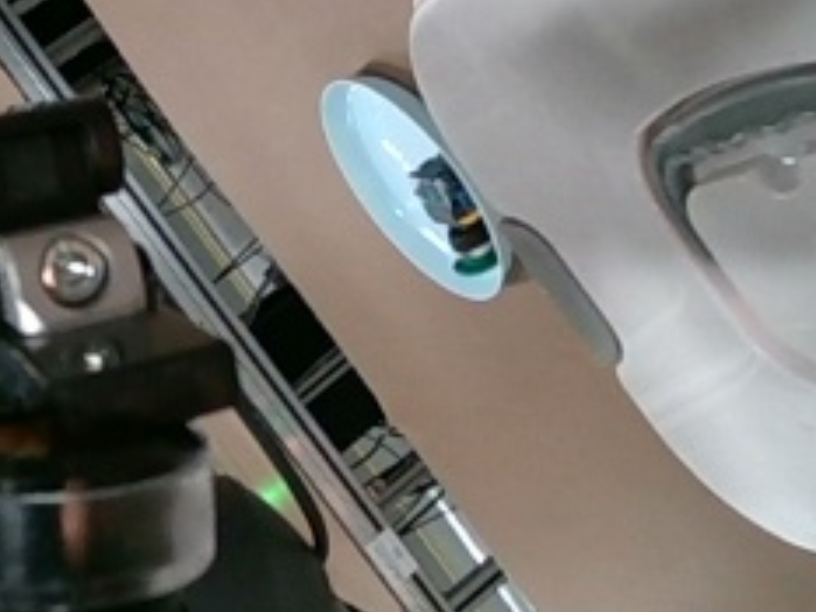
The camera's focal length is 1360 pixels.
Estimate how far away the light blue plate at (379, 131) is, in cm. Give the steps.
True size ≈ 17.4 cm
Edge pixels: (347, 82), (481, 299)
Apparent size = sqrt((481 - 347)^2 + (299 - 82)^2) = 255 px
Distance = focal length * true size / apparent size = 1360 * 17.4 / 255 = 92.8 cm
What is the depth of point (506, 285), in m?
0.905
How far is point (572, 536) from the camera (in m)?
1.151
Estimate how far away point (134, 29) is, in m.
1.292
